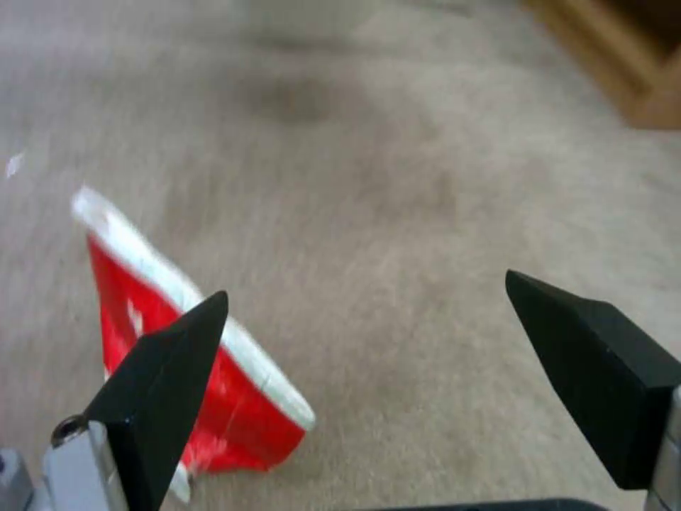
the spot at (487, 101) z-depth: 56 centimetres.
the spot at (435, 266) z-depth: 35 centimetres.
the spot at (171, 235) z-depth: 29 centimetres.
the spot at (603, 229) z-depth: 47 centimetres.
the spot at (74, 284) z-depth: 25 centimetres.
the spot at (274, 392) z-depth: 18 centimetres.
